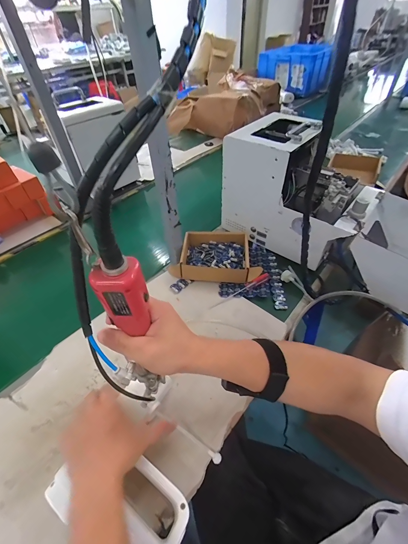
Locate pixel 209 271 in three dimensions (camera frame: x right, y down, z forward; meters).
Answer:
(0.013, -0.001, 0.612)

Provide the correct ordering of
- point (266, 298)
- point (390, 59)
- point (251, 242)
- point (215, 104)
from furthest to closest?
point (390, 59)
point (215, 104)
point (251, 242)
point (266, 298)

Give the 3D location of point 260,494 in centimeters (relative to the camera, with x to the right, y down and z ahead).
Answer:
(10.7, 41.6, 47.5)

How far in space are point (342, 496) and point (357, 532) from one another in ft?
0.151

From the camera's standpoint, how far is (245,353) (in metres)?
0.318

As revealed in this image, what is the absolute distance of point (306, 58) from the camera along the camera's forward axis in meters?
1.440

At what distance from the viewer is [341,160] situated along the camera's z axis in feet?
3.287

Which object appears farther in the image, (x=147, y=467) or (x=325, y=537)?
(x=325, y=537)

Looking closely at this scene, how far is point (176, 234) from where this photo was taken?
1.976 feet

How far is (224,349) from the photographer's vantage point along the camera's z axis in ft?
1.032

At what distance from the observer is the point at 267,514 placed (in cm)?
44.5

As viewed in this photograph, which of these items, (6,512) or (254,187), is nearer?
(6,512)

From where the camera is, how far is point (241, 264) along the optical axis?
63.2 cm

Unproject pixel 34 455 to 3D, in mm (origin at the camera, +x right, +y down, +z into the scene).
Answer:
(-267, 289, 400)

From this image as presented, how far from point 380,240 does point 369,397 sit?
1.568 feet

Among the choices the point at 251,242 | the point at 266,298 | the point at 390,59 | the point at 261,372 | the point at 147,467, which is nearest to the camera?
the point at 261,372

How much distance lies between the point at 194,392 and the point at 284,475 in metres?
0.260

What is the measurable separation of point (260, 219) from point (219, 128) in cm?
81.1

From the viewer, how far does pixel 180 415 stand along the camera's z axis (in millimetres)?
426

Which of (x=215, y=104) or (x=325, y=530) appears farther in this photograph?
(x=215, y=104)

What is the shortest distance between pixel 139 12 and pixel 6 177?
0.664 meters

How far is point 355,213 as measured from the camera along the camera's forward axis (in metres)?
0.549

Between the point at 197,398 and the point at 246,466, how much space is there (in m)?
0.213
